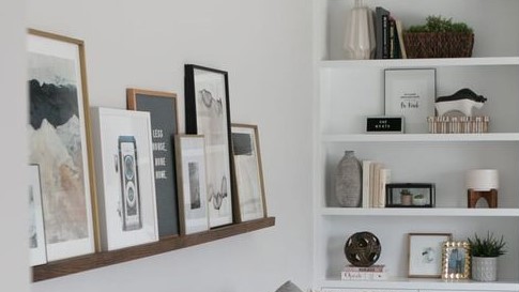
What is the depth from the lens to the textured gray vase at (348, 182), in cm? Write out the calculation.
Edge pixels: (348, 150), (348, 208)
Physical size parallel to the image plane ≈ 32.6 cm
Apparent size = 208 − 150 = 58 px
Focal length ≈ 1090 px
Depth = focal length × physical size / apparent size = 1090 × 32.6 / 58 = 612.7 cm
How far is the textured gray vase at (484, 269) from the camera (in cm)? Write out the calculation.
Edge pixels: (470, 269), (497, 269)
Physical size parallel to the image plane ≈ 14.8 cm
Apparent size = 497 − 470 = 27 px
Depth = focal length × physical size / apparent size = 1090 × 14.8 / 27 = 597.5 cm
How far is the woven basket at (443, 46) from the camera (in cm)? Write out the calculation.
Edge pixels: (404, 45), (474, 45)
Physical size parallel to the image plane ≈ 38.8 cm
Apparent size = 474 − 404 = 70 px
Depth = focal length × physical size / apparent size = 1090 × 38.8 / 70 = 604.2 cm
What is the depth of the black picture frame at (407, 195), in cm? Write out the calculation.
Edge pixels: (385, 195), (435, 195)
Physical size parallel to the image plane ≈ 28.3 cm
Apparent size = 435 − 385 = 50 px
Depth = focal length × physical size / apparent size = 1090 × 28.3 / 50 = 616.9 cm
